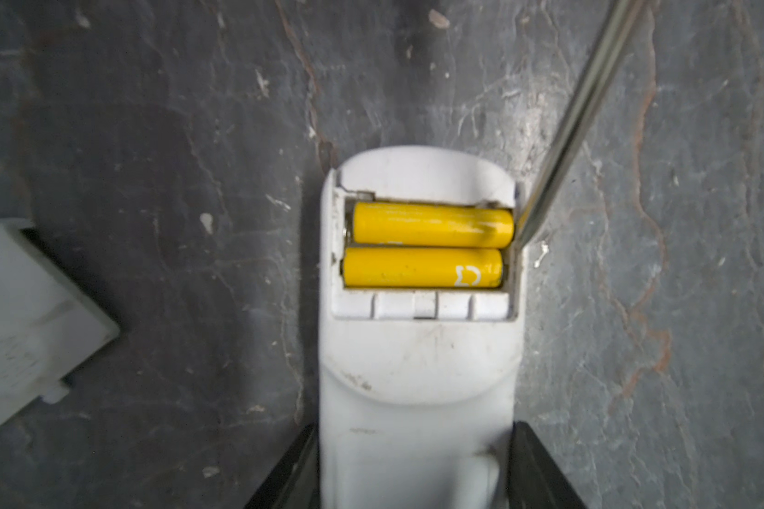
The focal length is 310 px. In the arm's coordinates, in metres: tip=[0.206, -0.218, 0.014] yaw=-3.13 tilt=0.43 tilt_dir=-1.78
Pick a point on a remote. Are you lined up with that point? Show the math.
Remote: at (420, 382)
Where the gripper would land: (411, 446)
Gap right in the picture ≈ 0.001 m
Gap up in the picture ≈ 0.024 m
Picture right, in the arm's axes = (cos(yaw), sin(yaw)) = (cos(-3.13), sin(-3.13)) = (-1.000, -0.012)
Picture up, in the arm's axes = (-sin(yaw), cos(yaw)) = (0.012, -1.000)
Move = gap right * picture right + gap up * picture up = 0.001 * (-1.000, -0.012) + 0.024 * (0.012, -1.000) = (-0.001, -0.024) m
Goal = tip + move = (0.206, -0.218) + (-0.001, -0.024) = (0.205, -0.242) m
Distance to move = sqrt((-0.001)^2 + (-0.024)^2) = 0.024 m
Lined up (within 0.02 m)? 0.024 >= 0.02, so no
